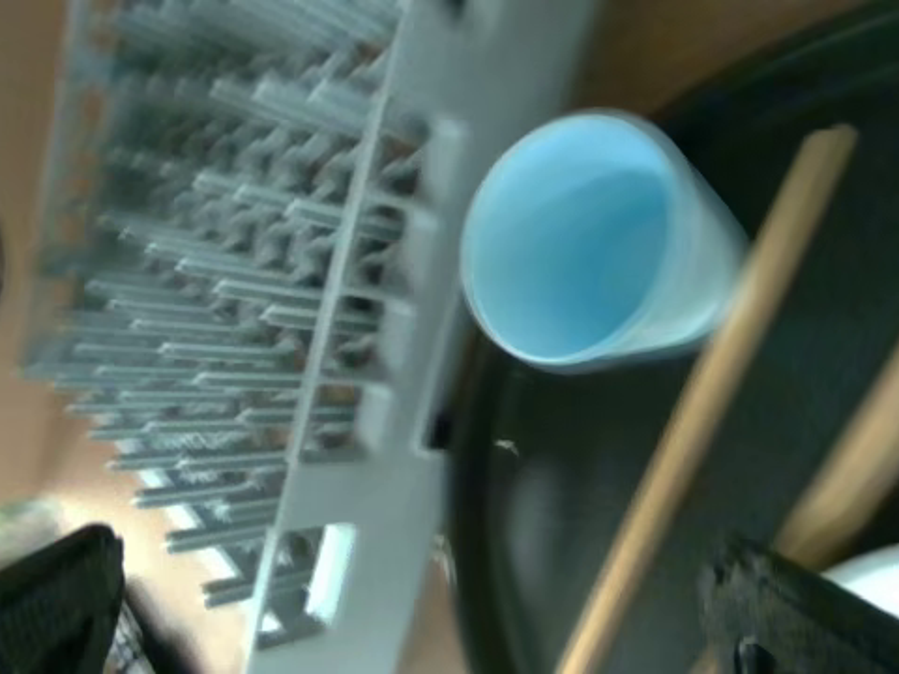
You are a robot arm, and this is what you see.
Need the left-right offset of the shallow black tray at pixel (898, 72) wrt the fingertips.
Answer:
6.3 inches to the right.
Up-down offset from the TCP line to the shallow black tray, per the wrist camera?
Answer:
2.7 inches up.
